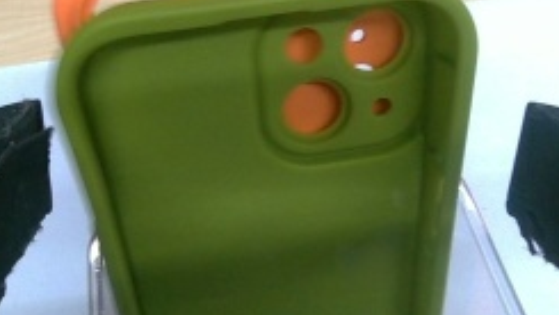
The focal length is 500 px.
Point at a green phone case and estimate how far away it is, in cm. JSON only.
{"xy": [265, 192], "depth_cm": 10.9}
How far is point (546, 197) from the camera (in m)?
0.08
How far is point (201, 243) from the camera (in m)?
0.11
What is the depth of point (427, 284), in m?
0.12
